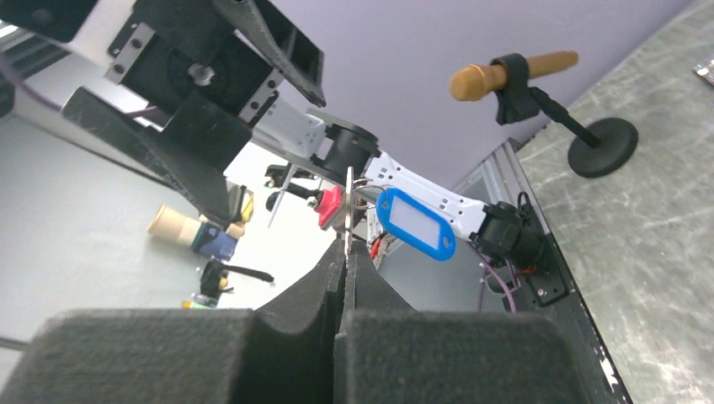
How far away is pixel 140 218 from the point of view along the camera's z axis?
2814mm

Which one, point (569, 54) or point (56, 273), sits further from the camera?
point (56, 273)

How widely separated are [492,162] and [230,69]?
0.714 m

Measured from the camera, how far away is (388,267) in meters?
1.039

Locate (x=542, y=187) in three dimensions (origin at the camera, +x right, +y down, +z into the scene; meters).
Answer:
(0.341, -0.025, 0.693)

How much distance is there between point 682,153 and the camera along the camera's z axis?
1.658 feet

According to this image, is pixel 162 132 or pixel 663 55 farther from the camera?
pixel 663 55

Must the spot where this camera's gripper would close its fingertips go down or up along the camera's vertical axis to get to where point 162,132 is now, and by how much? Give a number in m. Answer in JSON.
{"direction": "up", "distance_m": 0.063}

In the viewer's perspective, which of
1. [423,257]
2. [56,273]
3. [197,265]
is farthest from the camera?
[197,265]

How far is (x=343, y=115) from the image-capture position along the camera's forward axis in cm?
81.5

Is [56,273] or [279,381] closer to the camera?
[279,381]

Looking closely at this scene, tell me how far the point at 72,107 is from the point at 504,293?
650 millimetres

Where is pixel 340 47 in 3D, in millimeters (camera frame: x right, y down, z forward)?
(-45, -299, 713)

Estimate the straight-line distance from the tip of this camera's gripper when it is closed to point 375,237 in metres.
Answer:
1.053

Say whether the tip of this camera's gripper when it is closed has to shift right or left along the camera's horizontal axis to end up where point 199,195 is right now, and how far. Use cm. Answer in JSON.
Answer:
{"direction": "left", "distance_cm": 8.8}

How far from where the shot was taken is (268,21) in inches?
9.10

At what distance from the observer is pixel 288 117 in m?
0.484

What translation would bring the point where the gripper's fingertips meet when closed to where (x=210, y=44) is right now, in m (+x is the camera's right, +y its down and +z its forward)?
(-0.094, -0.120, 0.086)

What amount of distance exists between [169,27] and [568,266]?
1.999 ft

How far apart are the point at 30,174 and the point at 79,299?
106.1 cm

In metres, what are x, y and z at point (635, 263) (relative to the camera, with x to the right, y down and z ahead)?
(0.373, 0.086, 0.496)

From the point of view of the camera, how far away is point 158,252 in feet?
8.912

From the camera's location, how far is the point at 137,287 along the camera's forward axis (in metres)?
2.488

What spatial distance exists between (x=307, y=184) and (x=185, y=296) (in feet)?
5.319

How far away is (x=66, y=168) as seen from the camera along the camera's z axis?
9.049 feet

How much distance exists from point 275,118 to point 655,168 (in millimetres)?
545

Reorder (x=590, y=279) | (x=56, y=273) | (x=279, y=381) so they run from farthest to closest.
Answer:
1. (x=56, y=273)
2. (x=590, y=279)
3. (x=279, y=381)
